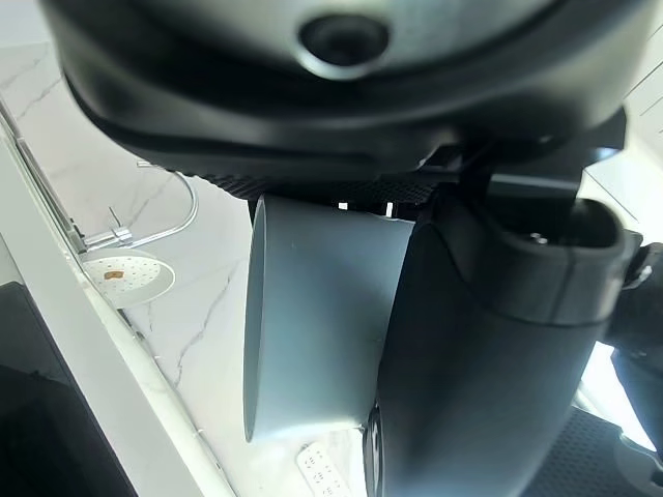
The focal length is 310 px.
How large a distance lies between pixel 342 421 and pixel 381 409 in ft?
0.06

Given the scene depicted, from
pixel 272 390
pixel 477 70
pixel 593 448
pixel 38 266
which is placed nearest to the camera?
pixel 477 70

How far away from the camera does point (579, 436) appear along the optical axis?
11.5 centimetres

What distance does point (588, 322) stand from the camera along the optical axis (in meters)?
0.05

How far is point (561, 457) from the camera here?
111 millimetres

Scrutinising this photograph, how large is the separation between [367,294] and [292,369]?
2.9cm

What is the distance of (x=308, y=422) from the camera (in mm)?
90

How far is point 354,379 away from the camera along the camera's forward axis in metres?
0.09

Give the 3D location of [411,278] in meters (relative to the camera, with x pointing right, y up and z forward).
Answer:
(0.014, -0.004, 0.068)

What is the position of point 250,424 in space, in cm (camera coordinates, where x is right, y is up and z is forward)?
(-3.1, -5.2, 10.1)

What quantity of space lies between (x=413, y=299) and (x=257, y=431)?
6.0 centimetres

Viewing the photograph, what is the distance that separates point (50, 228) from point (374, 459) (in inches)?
14.82

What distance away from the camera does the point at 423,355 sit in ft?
0.22

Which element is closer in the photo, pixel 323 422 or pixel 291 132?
pixel 291 132

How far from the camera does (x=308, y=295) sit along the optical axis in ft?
0.28

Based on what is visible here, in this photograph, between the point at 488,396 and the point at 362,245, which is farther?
the point at 362,245

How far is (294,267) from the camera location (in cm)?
8.6

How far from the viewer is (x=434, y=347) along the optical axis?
0.210 ft

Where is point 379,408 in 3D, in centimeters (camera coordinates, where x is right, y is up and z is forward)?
(0.9, -3.9, 8.4)

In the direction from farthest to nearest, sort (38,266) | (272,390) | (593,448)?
(38,266) → (593,448) → (272,390)

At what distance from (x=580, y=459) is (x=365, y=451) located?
8.1 centimetres

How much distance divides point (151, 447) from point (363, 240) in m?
0.28

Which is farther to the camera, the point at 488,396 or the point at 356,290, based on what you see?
the point at 356,290
